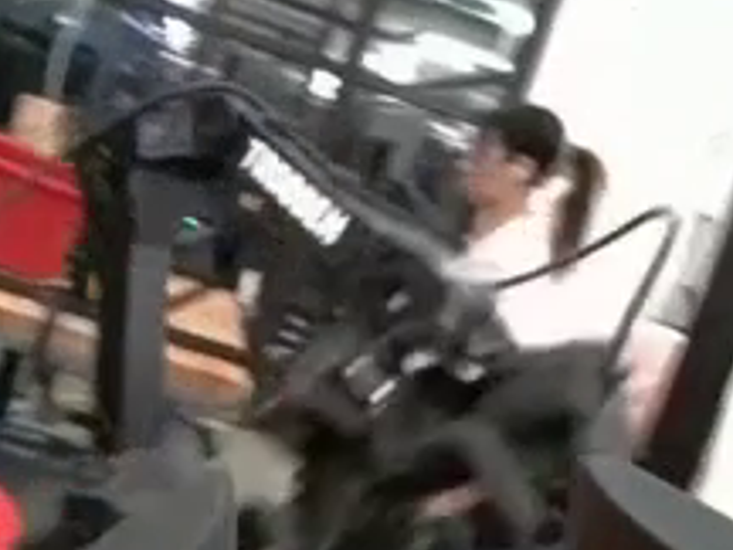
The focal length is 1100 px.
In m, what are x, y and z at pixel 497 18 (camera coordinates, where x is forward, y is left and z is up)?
(5.166, -0.592, 1.179)

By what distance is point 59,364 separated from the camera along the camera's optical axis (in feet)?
6.36

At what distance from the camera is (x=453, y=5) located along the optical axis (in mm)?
5163

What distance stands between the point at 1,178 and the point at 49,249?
6.89 inches

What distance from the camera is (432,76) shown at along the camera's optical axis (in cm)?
516.7

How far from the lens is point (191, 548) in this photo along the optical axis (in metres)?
0.08

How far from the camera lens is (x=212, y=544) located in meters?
0.09

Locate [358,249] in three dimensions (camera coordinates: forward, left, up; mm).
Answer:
(660, 6, 15)

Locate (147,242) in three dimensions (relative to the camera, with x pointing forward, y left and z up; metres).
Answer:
(0.754, 0.152, 0.022)

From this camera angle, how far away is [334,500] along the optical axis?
0.53 m

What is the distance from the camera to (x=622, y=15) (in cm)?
486.0

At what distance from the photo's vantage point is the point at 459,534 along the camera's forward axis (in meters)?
0.52

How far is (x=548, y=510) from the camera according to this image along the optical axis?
1.711ft
